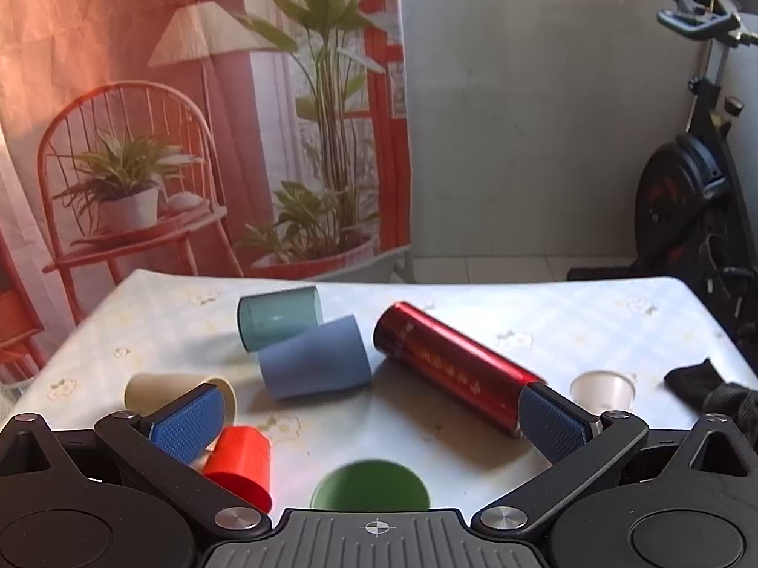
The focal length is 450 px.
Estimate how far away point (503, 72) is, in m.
1.286
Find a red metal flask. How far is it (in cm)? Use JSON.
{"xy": [475, 374], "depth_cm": 39.9}
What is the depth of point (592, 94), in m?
1.273
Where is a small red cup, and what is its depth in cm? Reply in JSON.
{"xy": [239, 464], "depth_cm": 32.6}
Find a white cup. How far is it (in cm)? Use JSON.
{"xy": [596, 391], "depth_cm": 35.8}
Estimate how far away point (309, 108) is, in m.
1.013
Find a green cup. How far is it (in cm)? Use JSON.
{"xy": [367, 486], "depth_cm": 25.9}
